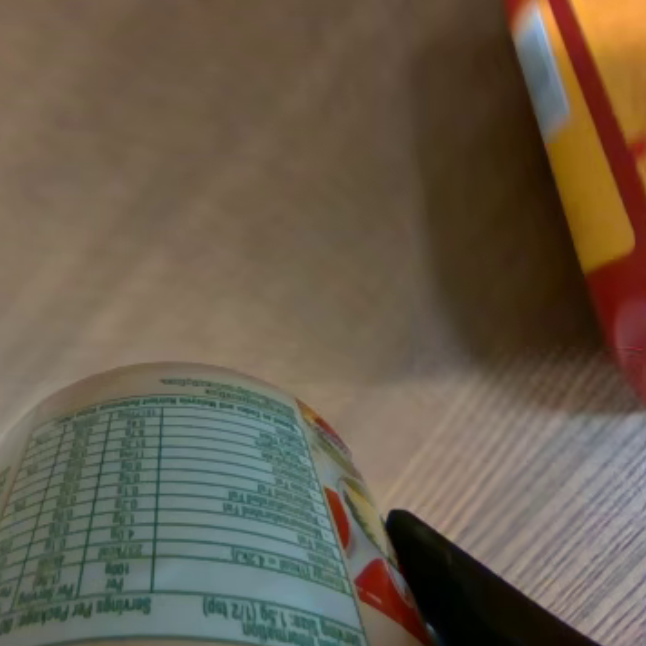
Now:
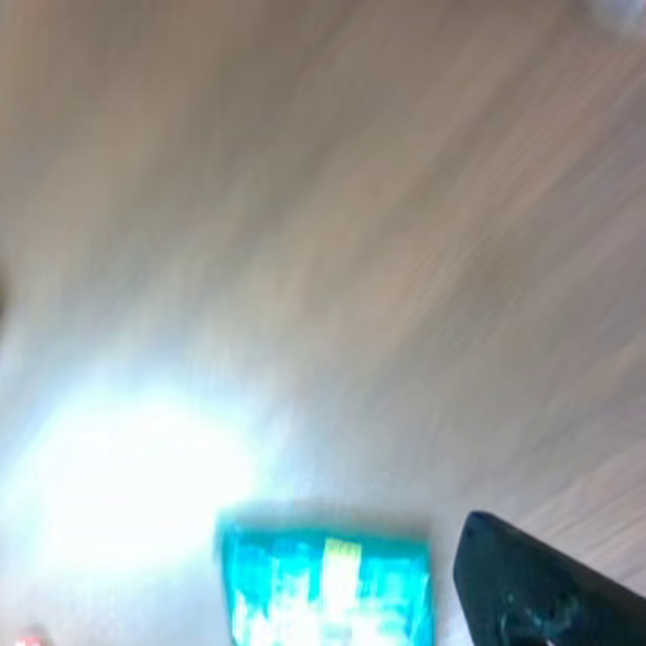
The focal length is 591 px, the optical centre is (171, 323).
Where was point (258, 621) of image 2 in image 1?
out of view
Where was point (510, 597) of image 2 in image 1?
on the gripper
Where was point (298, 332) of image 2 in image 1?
out of view
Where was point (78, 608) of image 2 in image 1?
out of view
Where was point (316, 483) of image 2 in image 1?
out of view
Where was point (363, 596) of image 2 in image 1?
out of view
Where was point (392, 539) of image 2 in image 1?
out of view
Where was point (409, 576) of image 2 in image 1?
out of view
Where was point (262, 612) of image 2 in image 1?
out of view
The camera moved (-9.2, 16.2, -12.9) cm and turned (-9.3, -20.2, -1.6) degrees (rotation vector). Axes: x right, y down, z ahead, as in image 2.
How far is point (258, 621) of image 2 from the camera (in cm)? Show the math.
Match in image 1: out of view, so can't triangulate
Depth by eye ≈ 40.4 cm
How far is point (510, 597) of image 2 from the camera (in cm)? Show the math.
Match in image 1: it moves with the camera, so can't triangulate
Depth by eye ≈ 7.9 cm
